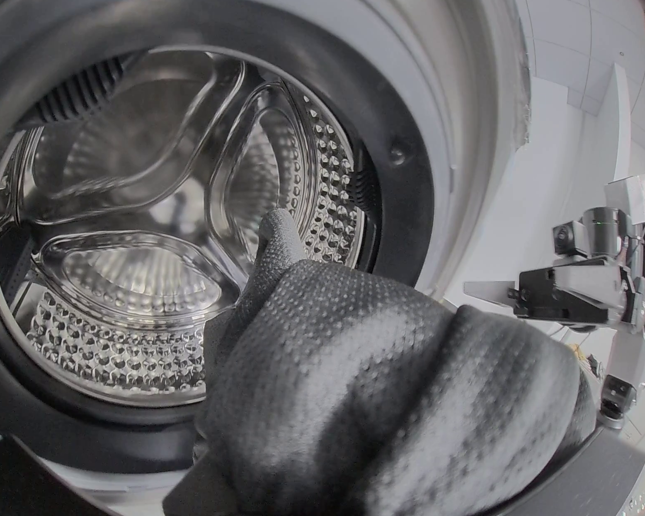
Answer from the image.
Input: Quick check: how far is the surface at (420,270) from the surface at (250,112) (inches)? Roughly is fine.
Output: About 13 in
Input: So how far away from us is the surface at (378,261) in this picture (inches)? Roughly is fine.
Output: About 8 in
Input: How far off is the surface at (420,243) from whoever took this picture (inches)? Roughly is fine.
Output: About 6 in
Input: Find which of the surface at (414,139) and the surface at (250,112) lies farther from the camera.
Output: The surface at (250,112)
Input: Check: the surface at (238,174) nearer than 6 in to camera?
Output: No
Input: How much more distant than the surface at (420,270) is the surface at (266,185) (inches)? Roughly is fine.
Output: About 9 in
